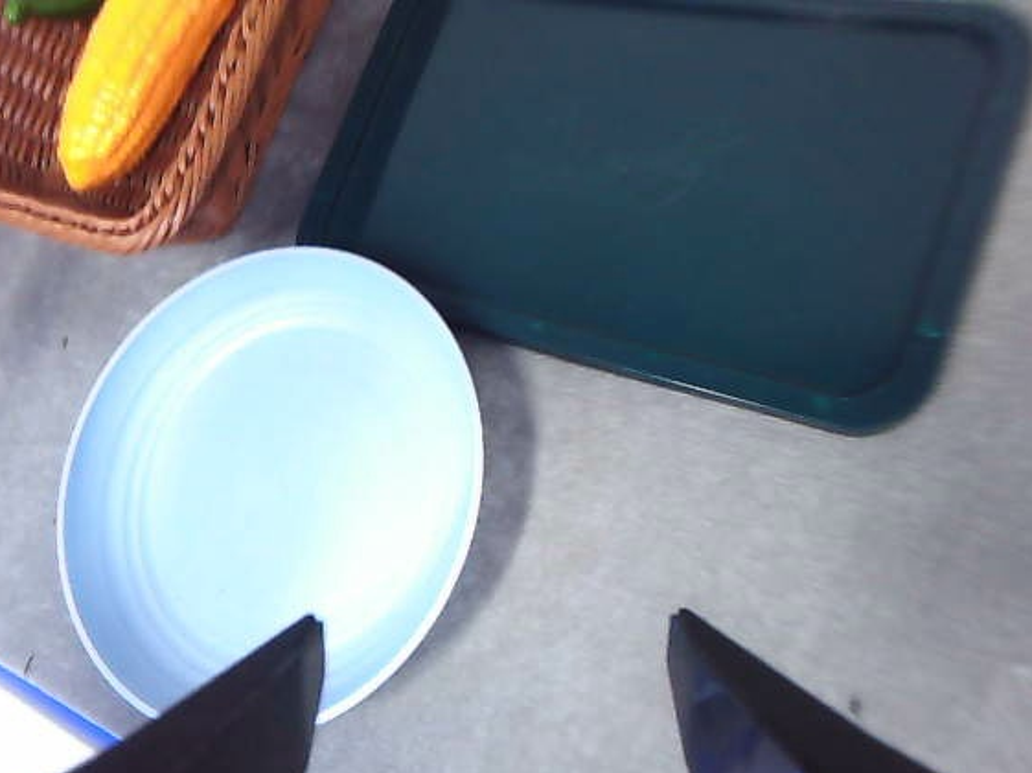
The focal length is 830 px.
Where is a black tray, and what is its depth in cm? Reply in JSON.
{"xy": [727, 201], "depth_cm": 31.2}
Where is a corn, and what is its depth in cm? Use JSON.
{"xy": [146, 45], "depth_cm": 38.3}
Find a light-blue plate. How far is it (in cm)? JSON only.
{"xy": [278, 451], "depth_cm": 36.2}
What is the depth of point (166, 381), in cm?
38.1
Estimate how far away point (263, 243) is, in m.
0.395
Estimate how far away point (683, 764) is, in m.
0.275
